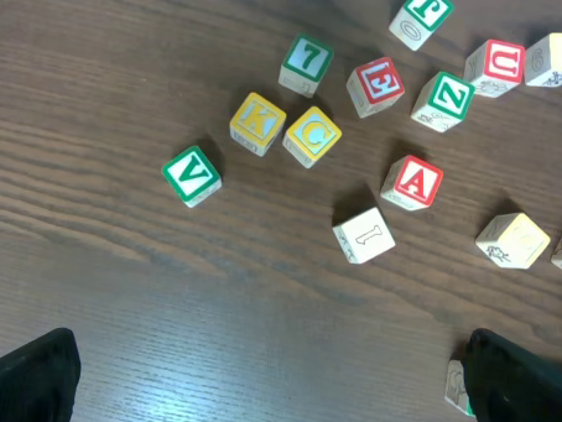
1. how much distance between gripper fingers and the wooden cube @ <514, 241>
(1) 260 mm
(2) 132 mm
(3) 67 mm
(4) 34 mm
1
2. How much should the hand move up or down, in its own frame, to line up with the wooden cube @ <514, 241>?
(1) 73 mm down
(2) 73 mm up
1
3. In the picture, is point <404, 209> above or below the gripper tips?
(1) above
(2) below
1
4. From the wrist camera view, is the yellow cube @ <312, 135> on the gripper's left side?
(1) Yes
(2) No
2
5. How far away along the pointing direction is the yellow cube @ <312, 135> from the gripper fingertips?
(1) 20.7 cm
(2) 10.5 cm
1
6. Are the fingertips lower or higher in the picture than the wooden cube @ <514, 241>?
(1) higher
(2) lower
2
